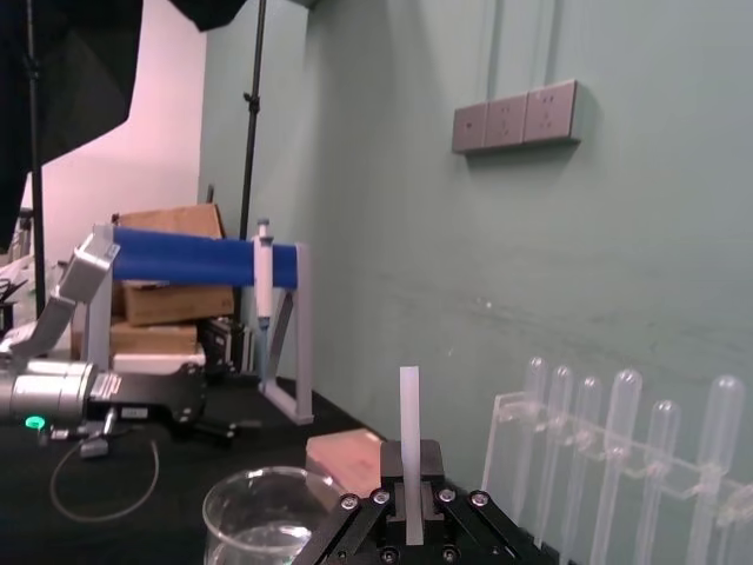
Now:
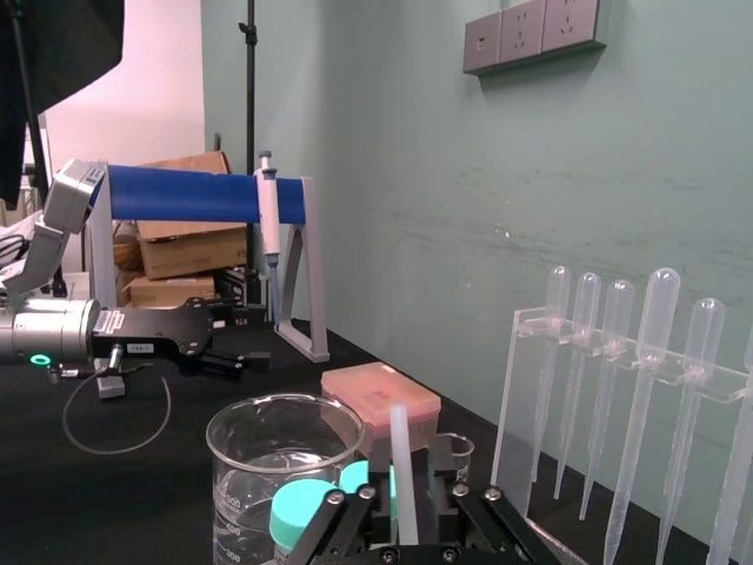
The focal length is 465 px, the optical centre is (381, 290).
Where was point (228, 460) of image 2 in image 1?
[221, 536]
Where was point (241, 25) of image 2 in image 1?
[246, 95]
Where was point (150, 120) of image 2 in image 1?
[145, 169]
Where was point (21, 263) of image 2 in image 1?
[30, 328]
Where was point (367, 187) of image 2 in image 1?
[356, 249]
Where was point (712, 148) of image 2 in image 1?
[675, 240]
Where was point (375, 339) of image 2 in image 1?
[357, 400]
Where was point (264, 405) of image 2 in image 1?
[256, 478]
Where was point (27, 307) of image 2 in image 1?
[28, 370]
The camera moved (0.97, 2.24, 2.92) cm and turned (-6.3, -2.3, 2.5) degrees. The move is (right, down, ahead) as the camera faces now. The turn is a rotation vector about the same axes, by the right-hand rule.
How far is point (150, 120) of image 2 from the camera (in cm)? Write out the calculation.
Match in image 1: (145, 169)
Lens distortion: small
Without the rotation = (145, 169) rotated by (6.3, 2.3, -2.5) degrees = (154, 126)
Parallax in y = 126 − 120 = 6 px, too small to triangulate
Estimated depth ≈ 241.2 cm
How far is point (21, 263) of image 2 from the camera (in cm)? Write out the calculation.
Match in image 1: (30, 328)
Lens distortion: small
Without the rotation = (30, 328) rotated by (6.3, 2.3, -2.5) degrees = (61, 291)
Parallax in x = 61 − 21 = 40 px
Pixels from centre = 61 − 381 = -320 px
Depth = (focal length × move right − pixels from centre × move ahead) ÷ parallax = (465 × 0.97 − (-320) × 2.92) ÷ 40 = (451.05 − (-934.4)) ÷ 40 = 1385.45 ÷ 40 = 34.6 cm
